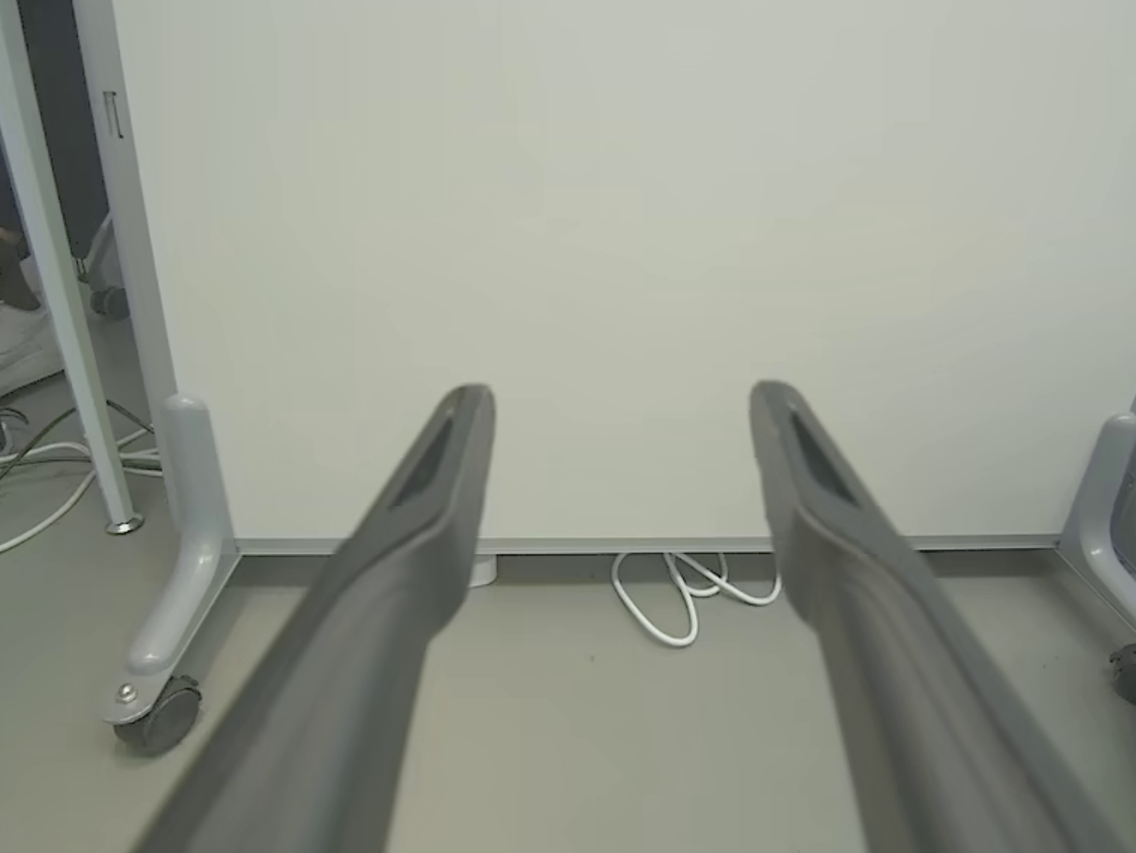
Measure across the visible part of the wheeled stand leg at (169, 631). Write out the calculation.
Actual span ≈ 28.5 cm
Edge pixels: (146, 751), (211, 422)
Span in pixels = sqrt((211 - 146)^2 + (751 - 422)^2) = 335 px
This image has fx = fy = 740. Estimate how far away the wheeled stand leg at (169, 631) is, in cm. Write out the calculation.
Distance from the camera = focal length * actual span / span in pixels = 740 * 28.5 / 335 = 63.0 cm
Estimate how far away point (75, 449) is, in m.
0.992
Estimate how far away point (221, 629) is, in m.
0.739
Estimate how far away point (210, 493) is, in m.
0.714
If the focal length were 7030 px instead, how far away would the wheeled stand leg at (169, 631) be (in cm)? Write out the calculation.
Distance from the camera = focal length * actual span / span in pixels = 7030 * 28.5 / 335 = 598.1 cm
